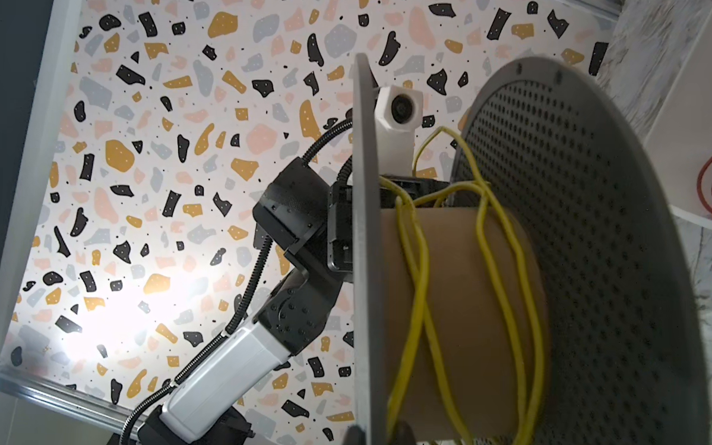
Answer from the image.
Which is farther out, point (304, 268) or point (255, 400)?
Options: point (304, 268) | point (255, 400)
point (255, 400)
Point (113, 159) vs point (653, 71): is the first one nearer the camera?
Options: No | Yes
No
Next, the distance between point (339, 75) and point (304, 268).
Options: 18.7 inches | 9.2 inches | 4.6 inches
18.7 inches
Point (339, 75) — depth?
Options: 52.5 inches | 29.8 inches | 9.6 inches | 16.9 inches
29.8 inches
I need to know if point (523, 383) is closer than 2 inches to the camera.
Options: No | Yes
No
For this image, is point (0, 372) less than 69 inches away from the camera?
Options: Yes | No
Yes
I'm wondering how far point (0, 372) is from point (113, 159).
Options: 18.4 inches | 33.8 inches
18.4 inches
